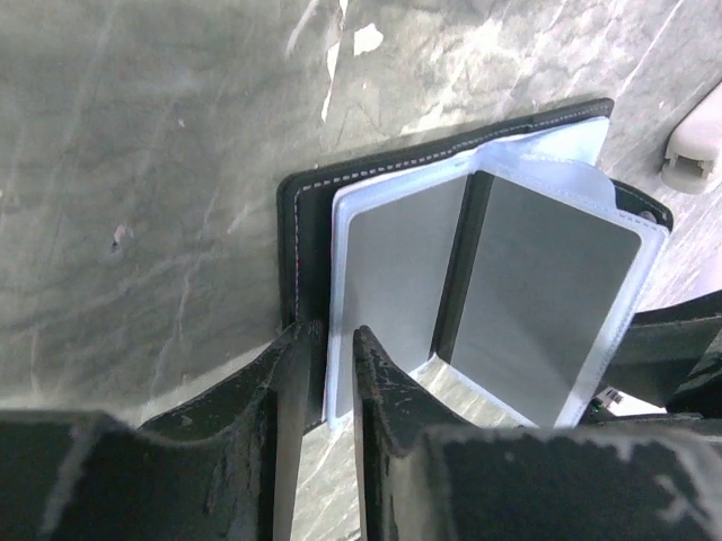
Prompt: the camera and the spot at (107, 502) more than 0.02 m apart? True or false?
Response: true

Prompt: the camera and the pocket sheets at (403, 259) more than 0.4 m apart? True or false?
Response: false

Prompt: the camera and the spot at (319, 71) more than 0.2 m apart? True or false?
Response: false

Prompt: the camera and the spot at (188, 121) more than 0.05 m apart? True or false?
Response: true

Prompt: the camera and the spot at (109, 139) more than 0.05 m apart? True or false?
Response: true

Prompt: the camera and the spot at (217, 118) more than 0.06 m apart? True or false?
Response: true

